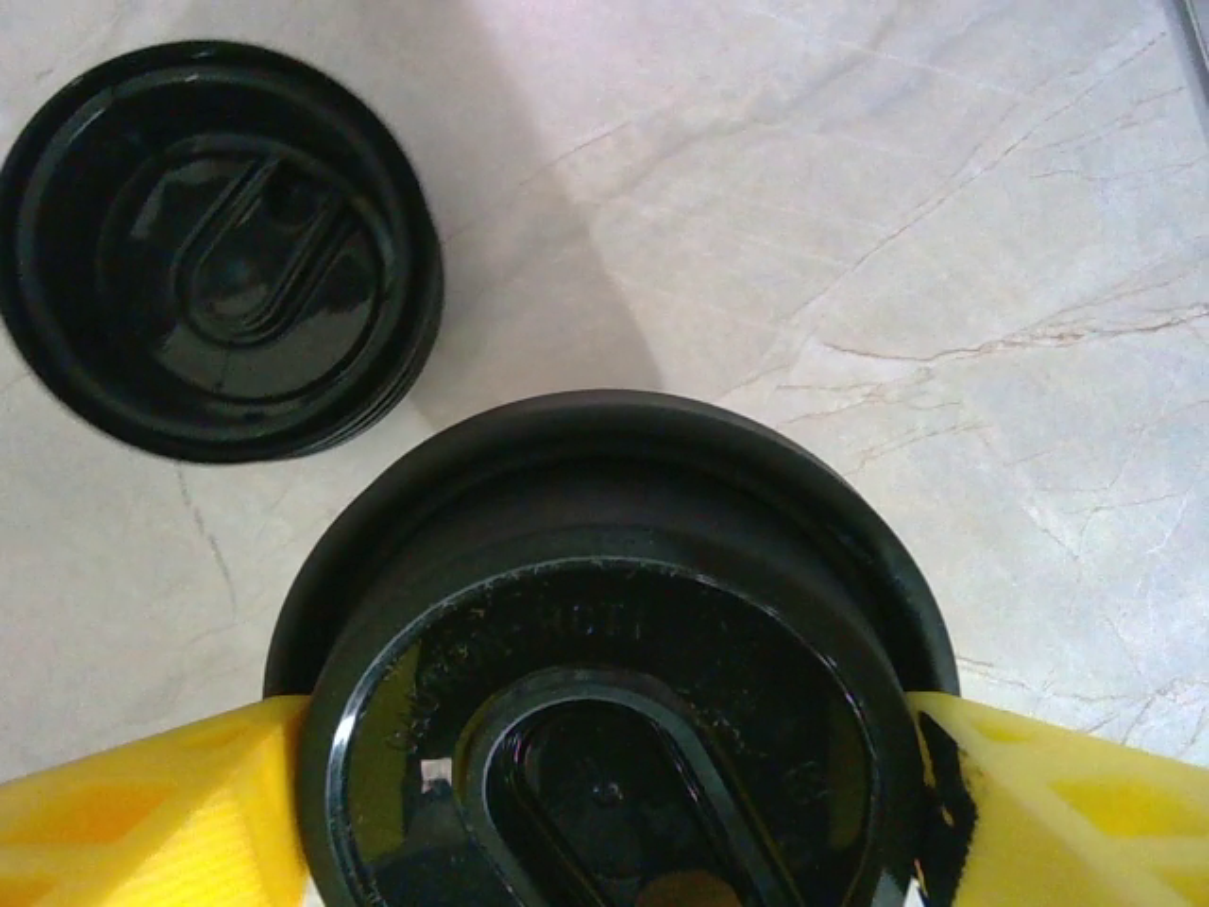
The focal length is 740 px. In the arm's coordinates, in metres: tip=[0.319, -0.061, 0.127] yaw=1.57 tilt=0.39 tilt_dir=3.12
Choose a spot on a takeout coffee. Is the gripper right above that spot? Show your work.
Takeout coffee: at (605, 737)
Spot straight below the gripper: (607, 736)
Gap right in the image: about 0.000 m
Gap up in the image: about 0.002 m
Image right, in the arm's axes = (cos(yaw), sin(yaw)) = (cos(1.57), sin(1.57)) = (0.001, 1.000)
Image up, in the arm's axes = (-sin(yaw), cos(yaw)) = (-1.000, 0.001)
Move = gap right * image right + gap up * image up = 0.000 * (0.001, 1.000) + 0.002 * (-1.000, 0.001) = (-0.002, 0.000) m
New position = tip + move = (0.319, -0.061) + (-0.002, 0.000) = (0.317, -0.061) m
Length of the move = sqrt((-0.002)^2 + 0.000^2) = 0.002 m
Lined up (within 0.02 m)? 0.002 < 0.02, so yes
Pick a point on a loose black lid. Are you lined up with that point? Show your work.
Loose black lid: at (218, 246)
Spot straight below the gripper: (607, 736)
Gap right in the image: about -0.089 m
Gap up in the image: about 0.080 m
Image right, in the arm's axes = (cos(yaw), sin(yaw)) = (cos(1.57), sin(1.57)) = (0.001, 1.000)
Image up, in the arm's axes = (-sin(yaw), cos(yaw)) = (-1.000, 0.001)
Move = gap right * image right + gap up * image up = -0.089 * (0.001, 1.000) + 0.080 * (-1.000, 0.001) = (-0.080, -0.089) m
New position = tip + move = (0.319, -0.061) + (-0.080, -0.089) = (0.239, -0.150) m
Length of the move = sqrt((-0.080)^2 + (-0.089)^2) = 0.120 m
Lined up (within 0.02 m)? 0.120 >= 0.02, so no
